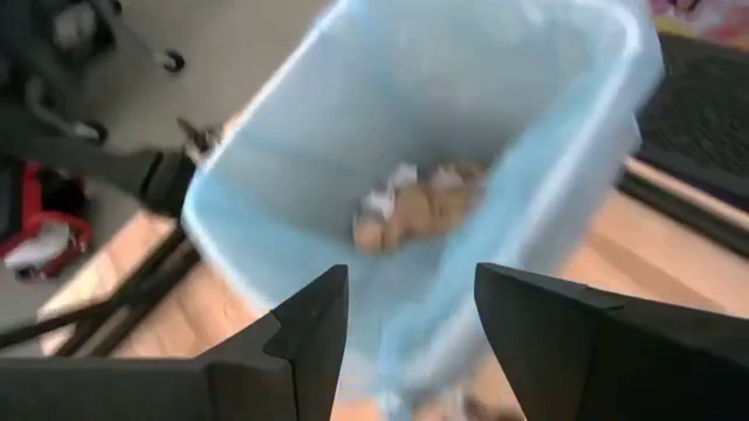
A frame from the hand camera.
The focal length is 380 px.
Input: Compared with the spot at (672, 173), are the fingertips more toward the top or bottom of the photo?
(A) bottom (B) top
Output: (A)
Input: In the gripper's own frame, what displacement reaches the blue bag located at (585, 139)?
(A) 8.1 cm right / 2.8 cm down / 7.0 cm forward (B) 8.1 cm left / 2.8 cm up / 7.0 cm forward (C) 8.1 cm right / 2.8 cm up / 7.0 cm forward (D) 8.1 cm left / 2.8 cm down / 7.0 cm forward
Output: (C)
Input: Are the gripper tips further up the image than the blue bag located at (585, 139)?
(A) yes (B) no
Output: (B)
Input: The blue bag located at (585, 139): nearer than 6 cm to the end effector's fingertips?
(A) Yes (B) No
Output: (B)
